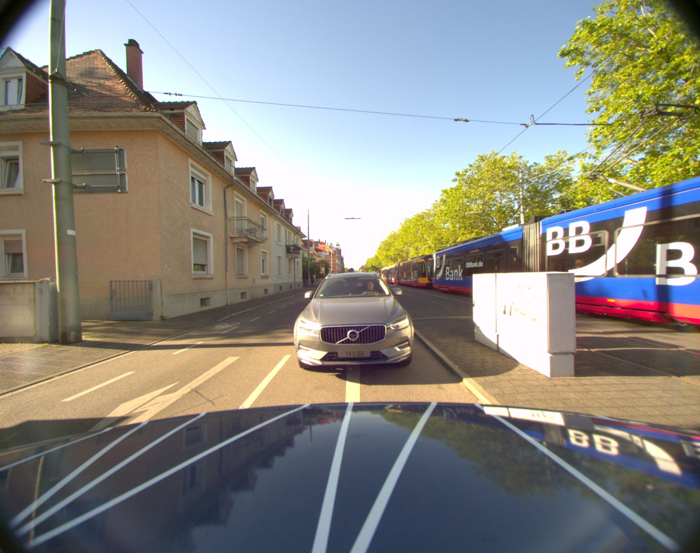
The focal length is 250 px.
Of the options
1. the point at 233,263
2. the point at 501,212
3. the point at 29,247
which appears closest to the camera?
the point at 29,247

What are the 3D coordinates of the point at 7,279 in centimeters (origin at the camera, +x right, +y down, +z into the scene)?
(-1332, 3, 953)

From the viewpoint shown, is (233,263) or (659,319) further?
(233,263)

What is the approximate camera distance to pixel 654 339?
5460 millimetres

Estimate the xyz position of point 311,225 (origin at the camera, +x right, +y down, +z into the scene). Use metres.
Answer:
(-6.13, -8.11, 37.45)

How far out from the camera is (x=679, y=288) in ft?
16.9

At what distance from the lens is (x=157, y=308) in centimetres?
907

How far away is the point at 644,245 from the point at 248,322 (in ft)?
39.3

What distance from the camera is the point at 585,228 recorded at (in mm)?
7098

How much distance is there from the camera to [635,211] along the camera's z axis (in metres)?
5.93

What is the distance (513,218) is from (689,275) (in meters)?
31.2

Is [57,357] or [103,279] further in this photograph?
[103,279]

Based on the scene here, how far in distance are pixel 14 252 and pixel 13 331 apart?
6.56 meters

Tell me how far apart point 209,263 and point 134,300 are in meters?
3.78

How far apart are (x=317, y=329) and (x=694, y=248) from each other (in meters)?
7.63

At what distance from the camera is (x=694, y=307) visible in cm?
497

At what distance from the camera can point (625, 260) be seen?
605 cm

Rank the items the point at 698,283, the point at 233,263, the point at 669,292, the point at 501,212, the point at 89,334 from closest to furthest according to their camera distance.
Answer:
the point at 698,283 → the point at 669,292 → the point at 89,334 → the point at 233,263 → the point at 501,212

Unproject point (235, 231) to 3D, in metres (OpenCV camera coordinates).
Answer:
(-7.06, -2.92, 14.94)

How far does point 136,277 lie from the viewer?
9.25 meters

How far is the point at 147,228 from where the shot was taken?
919 cm

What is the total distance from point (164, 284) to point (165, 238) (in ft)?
5.85
